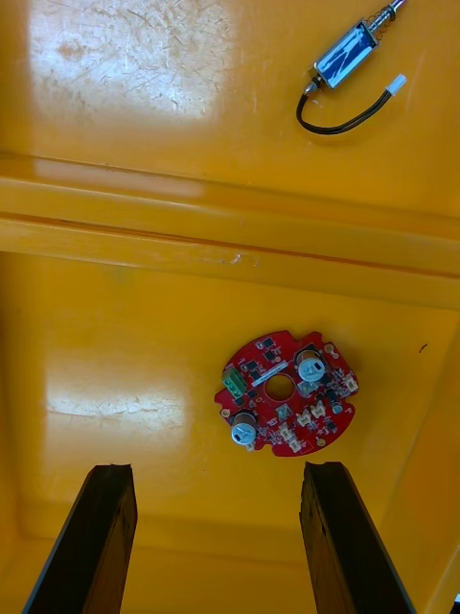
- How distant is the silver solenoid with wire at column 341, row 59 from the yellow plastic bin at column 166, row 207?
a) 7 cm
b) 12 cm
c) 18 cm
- b) 12 cm
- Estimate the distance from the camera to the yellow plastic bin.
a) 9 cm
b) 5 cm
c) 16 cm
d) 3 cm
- c) 16 cm
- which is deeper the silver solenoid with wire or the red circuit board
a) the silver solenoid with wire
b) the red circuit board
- b) the red circuit board
